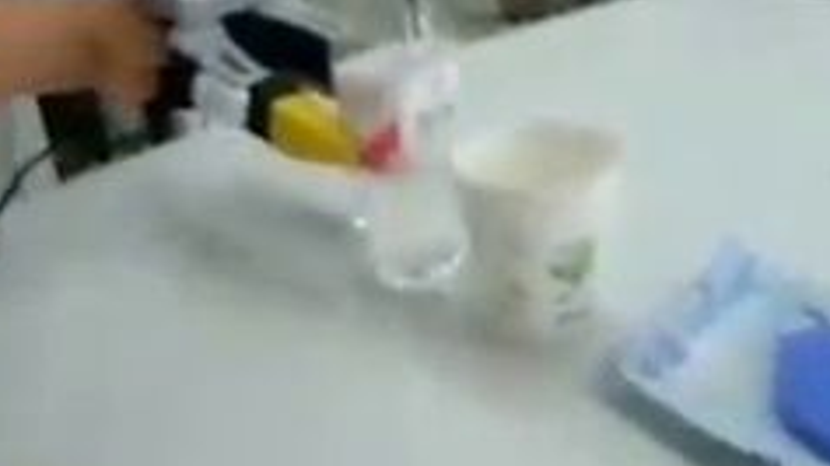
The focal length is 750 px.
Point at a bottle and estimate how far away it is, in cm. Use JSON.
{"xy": [400, 78], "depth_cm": 32.4}
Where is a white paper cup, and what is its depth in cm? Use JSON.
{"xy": [541, 215], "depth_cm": 28.2}
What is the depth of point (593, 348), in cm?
31.3
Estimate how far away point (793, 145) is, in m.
0.49
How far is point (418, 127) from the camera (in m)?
0.33
